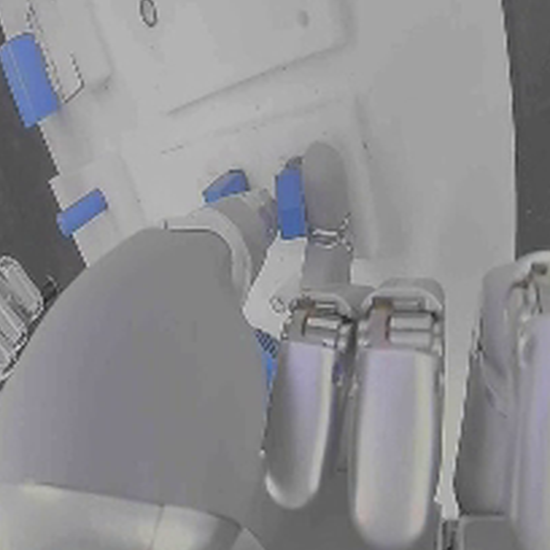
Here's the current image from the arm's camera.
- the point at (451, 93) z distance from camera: 10.1 centimeters
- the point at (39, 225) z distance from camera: 50.6 centimeters
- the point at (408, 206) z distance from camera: 12.9 centimeters
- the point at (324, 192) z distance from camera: 12.6 centimeters
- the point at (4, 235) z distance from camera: 82.9 centimeters
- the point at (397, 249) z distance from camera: 14.1 centimeters
